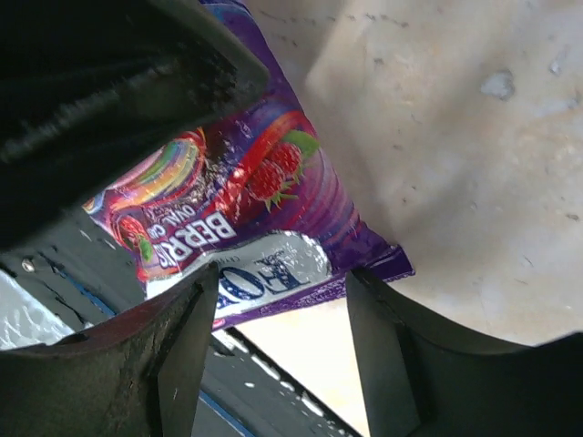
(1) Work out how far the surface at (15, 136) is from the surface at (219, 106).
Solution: The surface at (15, 136) and the surface at (219, 106) are 1.8 inches apart.
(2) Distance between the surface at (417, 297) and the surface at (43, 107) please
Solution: The actual distance between the surface at (417, 297) and the surface at (43, 107) is close to 5.4 inches.
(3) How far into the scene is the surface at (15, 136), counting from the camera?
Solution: The photo places the surface at (15, 136) at a depth of 2.7 inches.
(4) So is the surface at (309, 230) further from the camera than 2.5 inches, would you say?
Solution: yep
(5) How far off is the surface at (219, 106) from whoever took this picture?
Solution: The surface at (219, 106) sits 3.8 inches from the camera.
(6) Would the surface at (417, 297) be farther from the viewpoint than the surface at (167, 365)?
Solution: yep
